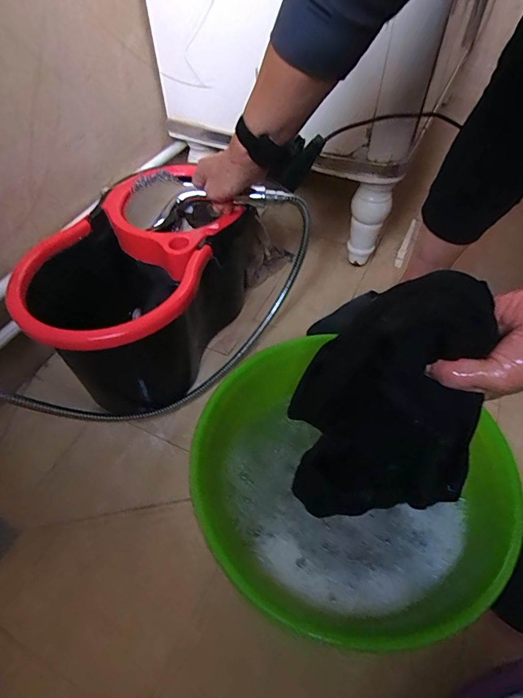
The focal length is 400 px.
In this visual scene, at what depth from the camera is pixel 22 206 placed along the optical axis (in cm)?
58.2

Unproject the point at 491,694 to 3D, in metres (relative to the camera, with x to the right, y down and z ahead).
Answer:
(0.193, 0.290, 0.330)

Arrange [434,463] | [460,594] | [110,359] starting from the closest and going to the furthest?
[434,463], [460,594], [110,359]

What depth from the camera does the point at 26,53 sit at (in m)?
0.518

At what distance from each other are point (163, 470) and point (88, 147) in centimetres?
53.0

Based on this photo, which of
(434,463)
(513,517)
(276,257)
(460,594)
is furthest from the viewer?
(276,257)

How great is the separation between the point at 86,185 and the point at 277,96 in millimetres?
393

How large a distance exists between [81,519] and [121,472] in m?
0.081

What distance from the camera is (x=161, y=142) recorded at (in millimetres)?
787

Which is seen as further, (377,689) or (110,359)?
(110,359)

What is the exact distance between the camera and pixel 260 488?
20.42 inches

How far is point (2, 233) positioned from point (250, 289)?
43.8 cm

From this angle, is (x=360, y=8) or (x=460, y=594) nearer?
(x=360, y=8)

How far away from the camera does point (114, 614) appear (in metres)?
0.472

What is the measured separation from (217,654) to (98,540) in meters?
0.209

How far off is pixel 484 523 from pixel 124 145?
2.594ft

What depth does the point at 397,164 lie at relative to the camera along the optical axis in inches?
27.11

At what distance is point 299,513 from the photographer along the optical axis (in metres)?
0.496

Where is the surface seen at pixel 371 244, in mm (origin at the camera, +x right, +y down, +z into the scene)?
(223, -212, 828)

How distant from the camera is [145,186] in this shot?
66.9 cm

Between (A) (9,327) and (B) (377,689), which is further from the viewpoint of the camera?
(A) (9,327)

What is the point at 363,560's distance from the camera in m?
0.453

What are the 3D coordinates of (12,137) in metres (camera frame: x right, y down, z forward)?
(-0.335, -0.282, 0.539)
